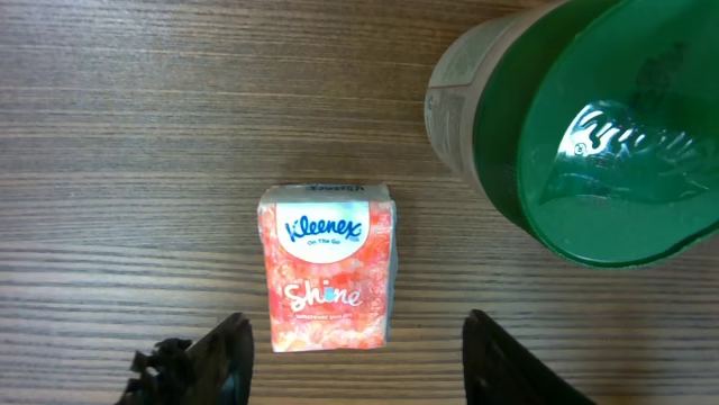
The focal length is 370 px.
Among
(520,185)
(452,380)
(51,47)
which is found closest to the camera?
(520,185)

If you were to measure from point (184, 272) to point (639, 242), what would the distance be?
18.1cm

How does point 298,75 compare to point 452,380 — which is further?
point 452,380

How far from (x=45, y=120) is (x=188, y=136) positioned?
5.7cm

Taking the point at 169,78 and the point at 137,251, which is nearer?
the point at 169,78

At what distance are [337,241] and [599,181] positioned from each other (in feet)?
0.306

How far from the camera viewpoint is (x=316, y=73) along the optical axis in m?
0.150

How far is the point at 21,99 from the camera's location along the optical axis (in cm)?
14.6

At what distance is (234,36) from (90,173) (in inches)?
3.44

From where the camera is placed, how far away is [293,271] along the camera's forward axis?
152 mm

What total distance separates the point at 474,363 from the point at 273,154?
0.118m

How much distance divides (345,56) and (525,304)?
0.161m

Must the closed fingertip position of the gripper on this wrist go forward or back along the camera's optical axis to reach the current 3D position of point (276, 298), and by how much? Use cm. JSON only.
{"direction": "forward", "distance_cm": 6.2}

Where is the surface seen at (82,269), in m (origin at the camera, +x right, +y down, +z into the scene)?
(-0.134, 0.032, 0.173)

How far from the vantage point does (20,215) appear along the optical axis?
16.2 cm

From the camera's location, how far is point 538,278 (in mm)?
196

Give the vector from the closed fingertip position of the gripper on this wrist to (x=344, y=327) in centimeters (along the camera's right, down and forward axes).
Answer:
(-0.6, 2.2, 6.9)

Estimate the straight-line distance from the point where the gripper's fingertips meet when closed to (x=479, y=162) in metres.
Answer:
0.056

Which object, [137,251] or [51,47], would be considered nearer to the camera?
[51,47]

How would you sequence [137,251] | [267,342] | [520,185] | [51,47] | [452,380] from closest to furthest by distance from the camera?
[520,185]
[51,47]
[137,251]
[267,342]
[452,380]

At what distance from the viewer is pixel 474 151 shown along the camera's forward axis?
10.1 centimetres

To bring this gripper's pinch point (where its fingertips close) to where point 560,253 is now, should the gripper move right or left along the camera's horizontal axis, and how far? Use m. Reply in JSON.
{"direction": "right", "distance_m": 0.051}

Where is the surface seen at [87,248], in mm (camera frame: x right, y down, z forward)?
(-129, 21, 170)

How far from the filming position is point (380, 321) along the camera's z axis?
0.543ft

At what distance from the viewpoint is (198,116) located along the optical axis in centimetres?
15.3

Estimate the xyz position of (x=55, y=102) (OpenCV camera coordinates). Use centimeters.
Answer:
(-12.4, -4.1, 14.7)

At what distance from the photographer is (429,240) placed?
7.18 inches
